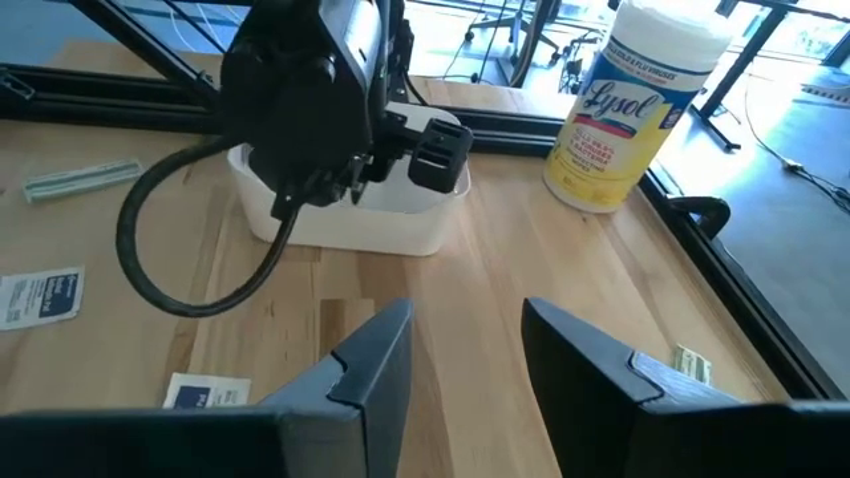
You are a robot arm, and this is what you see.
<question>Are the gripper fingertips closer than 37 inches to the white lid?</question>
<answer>Yes</answer>
